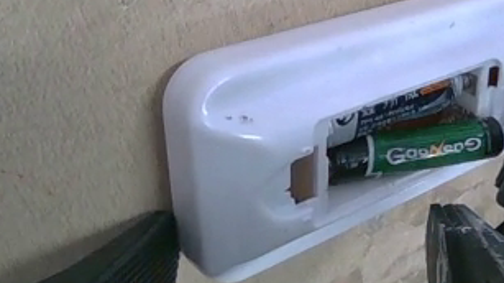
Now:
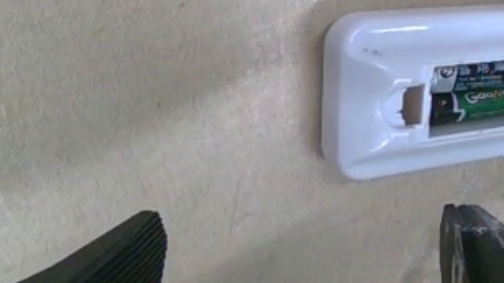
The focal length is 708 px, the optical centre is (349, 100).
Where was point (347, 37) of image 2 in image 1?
[198, 98]
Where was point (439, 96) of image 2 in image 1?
[337, 152]
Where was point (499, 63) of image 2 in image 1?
[411, 93]
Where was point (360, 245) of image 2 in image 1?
out of view
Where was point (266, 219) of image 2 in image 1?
out of view
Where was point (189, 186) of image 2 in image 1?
out of view
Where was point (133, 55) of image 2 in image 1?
out of view
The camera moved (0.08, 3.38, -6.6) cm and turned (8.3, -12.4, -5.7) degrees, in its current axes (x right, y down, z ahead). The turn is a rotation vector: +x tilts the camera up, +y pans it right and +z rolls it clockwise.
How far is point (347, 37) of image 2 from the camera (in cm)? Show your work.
Same point in image 1: (198, 98)
Lens distortion: small
Corrected for the turn = (198, 98) rotated by (-8.3, 12.4, 5.7) degrees = (349, 193)
Parallax in y = 193 - 37 = 156 px
Pixels from centre = 193 - 100 = 93 px
Depth = (focal length × move down - pixels from centre × move ahead) / parallax = (708 × 3.38 - 93 × (-6.6)) / 156 = (2393.04 - (-613.8)) / 156 = 3006.84 / 156 = 19.3 cm
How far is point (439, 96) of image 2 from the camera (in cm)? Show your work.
Same point in image 1: (337, 152)
Lens distortion: small
Corrected for the turn = (337, 152) rotated by (-8.3, 12.4, 5.7) degrees = (483, 266)
Parallax in y = 266 - 96 = 170 px
Pixels from centre = 266 - 100 = 166 px
Depth = (focal length × move down - pixels from centre × move ahead) / parallax = (708 × 3.38 - 166 × (-6.6)) / 170 = (2393.04 - (-1095.6)) / 170 = 3488.64 / 170 = 20.5 cm
